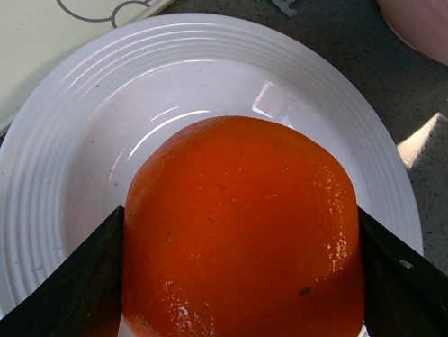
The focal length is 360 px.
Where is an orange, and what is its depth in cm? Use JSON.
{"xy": [242, 257], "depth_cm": 8.1}
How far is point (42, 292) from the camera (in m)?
0.07
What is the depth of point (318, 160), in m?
0.09
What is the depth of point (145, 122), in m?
0.20
